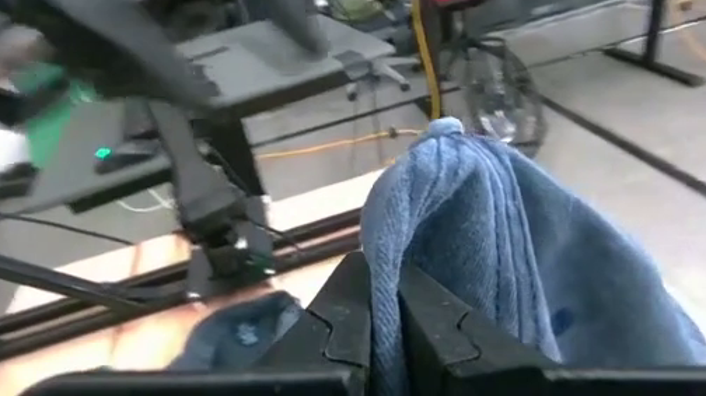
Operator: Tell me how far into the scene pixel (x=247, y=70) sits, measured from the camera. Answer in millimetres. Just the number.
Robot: 999
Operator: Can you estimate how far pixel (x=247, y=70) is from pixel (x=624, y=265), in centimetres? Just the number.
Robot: 97.8
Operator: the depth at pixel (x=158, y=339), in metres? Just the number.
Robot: 0.579
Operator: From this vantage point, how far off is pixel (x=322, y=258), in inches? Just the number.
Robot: 25.5
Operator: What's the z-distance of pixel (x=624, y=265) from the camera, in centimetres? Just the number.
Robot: 12.1
